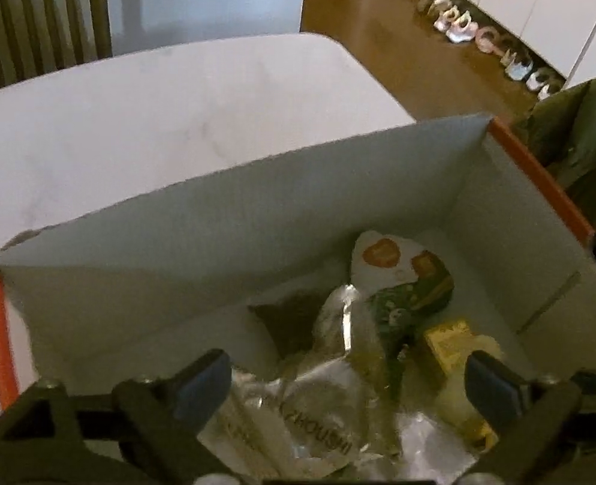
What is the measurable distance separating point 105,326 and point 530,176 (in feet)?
0.823

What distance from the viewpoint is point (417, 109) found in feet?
5.470

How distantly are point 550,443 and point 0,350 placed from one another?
0.179 m

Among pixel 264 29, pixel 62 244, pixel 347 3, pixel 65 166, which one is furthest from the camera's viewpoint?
pixel 347 3

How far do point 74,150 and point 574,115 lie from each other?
62.8cm

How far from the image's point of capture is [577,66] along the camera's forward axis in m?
1.527

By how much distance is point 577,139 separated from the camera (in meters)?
0.538

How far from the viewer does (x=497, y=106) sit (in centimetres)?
174.1

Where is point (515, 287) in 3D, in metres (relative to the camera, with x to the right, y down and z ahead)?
(0.139, 0.029, 0.262)

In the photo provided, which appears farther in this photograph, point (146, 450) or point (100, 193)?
point (100, 193)

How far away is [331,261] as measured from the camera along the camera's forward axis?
0.286 meters

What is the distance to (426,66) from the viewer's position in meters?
1.861

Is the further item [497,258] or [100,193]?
[100,193]

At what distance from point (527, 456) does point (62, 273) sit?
194mm

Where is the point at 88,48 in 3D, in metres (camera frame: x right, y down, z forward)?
(-0.512, -0.457, 0.914)

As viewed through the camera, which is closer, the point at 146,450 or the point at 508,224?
the point at 146,450

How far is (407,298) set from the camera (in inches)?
9.59

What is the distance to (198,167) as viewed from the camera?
343 millimetres

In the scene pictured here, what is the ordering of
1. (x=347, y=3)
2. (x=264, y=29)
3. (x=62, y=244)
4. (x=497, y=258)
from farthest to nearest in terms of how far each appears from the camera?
(x=347, y=3) → (x=264, y=29) → (x=497, y=258) → (x=62, y=244)

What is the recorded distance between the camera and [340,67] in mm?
441

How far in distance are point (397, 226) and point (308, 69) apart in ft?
0.736

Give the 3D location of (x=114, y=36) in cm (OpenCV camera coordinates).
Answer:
(-50.0, -54.1, 102.9)

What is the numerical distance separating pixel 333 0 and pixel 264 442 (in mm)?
2424
